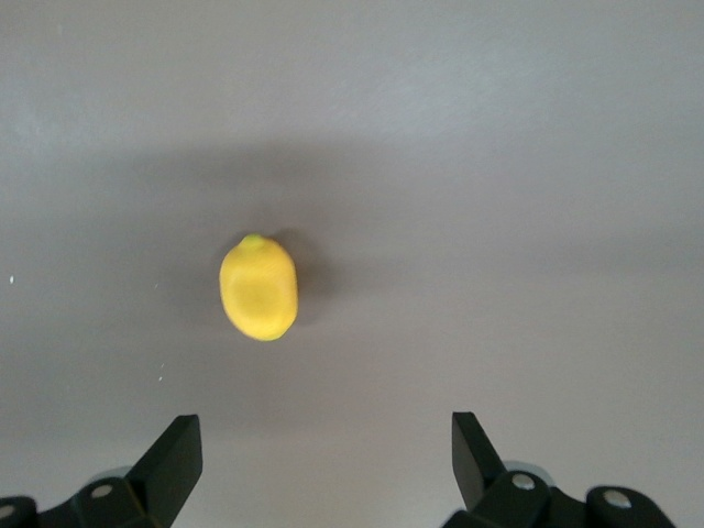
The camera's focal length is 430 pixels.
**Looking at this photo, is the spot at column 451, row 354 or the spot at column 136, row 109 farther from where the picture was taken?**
The spot at column 451, row 354.

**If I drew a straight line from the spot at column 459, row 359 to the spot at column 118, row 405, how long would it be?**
35 centimetres.

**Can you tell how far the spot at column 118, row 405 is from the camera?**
43 centimetres.

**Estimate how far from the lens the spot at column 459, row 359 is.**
41 centimetres.

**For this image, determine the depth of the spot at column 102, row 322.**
41 centimetres.

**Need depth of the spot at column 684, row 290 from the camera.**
39 centimetres.

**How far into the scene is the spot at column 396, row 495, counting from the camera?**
47 centimetres.

